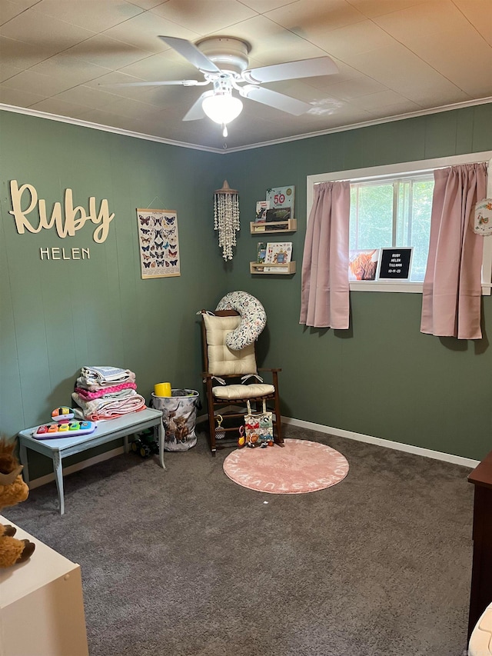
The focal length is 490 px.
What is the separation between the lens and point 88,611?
2.16 meters

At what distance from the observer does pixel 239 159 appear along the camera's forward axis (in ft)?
14.6

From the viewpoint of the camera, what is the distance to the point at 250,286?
457cm

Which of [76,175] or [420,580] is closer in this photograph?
[420,580]

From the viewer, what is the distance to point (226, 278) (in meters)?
4.73

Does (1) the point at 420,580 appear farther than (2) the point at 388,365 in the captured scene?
No

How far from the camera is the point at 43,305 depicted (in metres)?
3.33

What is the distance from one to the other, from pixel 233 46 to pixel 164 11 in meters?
0.40

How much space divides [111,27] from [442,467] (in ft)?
10.9

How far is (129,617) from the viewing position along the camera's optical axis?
213 centimetres

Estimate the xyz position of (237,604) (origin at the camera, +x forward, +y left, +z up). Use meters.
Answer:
(2.20, 0.04, -1.25)

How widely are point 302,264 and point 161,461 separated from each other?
1.96 metres

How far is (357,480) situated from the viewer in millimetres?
3332

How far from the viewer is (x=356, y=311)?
3918 millimetres

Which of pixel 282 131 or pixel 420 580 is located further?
pixel 282 131

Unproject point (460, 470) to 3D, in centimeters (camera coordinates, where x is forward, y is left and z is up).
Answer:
(345, -152, -101)

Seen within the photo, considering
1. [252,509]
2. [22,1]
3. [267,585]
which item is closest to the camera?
[22,1]

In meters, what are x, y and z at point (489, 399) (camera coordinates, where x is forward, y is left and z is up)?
(3.37, -1.69, -0.50)

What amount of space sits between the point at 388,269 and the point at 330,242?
497 millimetres

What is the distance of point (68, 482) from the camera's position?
3.42m

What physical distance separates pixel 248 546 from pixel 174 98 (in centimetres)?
260

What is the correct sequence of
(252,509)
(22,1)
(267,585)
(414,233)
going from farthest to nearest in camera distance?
(414,233), (252,509), (267,585), (22,1)

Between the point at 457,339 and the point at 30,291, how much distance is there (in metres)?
2.97
